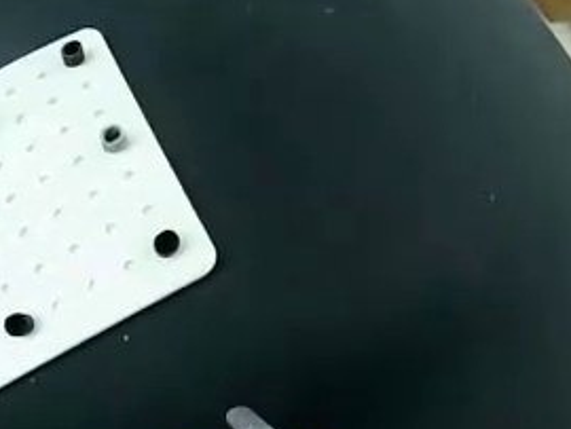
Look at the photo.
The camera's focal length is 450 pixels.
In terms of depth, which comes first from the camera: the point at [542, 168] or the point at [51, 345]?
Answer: The point at [51, 345].
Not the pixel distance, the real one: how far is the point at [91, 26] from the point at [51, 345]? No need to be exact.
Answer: About 185 mm.
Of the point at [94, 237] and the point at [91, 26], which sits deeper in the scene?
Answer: The point at [91, 26].
